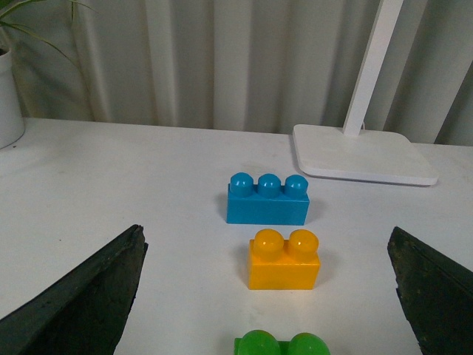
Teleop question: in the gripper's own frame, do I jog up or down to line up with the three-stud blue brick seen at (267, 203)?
down

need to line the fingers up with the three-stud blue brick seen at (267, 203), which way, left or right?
right

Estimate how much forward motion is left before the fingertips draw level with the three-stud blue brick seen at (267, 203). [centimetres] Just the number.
20.6

